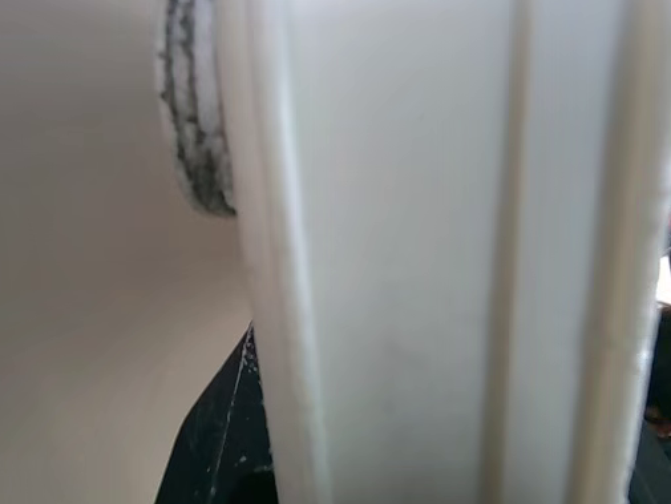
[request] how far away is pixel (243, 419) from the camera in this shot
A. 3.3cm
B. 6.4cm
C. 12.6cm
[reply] B
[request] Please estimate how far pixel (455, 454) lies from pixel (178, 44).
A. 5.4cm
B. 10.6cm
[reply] A
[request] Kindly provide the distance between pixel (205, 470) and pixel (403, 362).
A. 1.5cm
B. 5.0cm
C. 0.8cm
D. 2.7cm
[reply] D
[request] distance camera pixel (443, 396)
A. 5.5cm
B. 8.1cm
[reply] A
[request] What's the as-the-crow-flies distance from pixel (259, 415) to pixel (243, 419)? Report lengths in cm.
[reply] 0.2cm
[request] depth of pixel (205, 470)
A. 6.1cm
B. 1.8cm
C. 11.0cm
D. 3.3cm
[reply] A
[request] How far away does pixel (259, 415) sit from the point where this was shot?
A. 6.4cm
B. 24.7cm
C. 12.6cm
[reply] A
